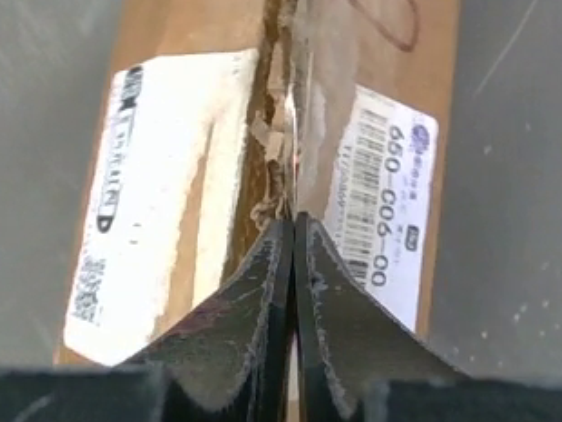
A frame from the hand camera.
the spot at pixel (x=176, y=69) depth from viewpoint: 169 mm
estimated depth of the spot at pixel (x=319, y=290): 105 mm
depth reading for the spot at pixel (x=365, y=82): 173 mm
closer to camera (the spot at pixel (x=445, y=368) vs the spot at pixel (x=17, y=22)): the spot at pixel (x=445, y=368)
the spot at pixel (x=40, y=287) compared to the spot at pixel (x=408, y=26), nearer: the spot at pixel (x=408, y=26)
distance the spot at pixel (x=365, y=82) to the spot at pixel (x=17, y=22): 185 mm
distance the spot at pixel (x=408, y=26) to the spot at pixel (x=176, y=69): 62 mm
